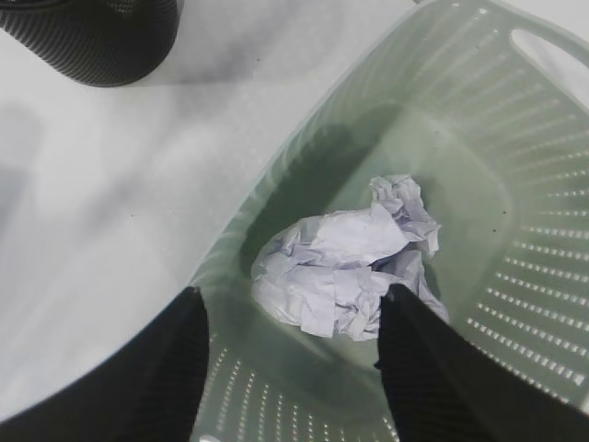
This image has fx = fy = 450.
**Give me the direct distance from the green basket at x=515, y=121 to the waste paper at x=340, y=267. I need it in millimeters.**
119 millimeters

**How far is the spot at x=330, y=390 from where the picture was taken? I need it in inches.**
10.3 inches

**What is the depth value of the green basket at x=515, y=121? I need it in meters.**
0.236 meters

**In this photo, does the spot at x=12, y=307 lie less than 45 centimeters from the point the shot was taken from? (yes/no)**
Yes

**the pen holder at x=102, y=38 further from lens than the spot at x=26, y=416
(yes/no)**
Yes

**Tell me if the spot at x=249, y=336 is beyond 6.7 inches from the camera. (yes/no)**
Yes

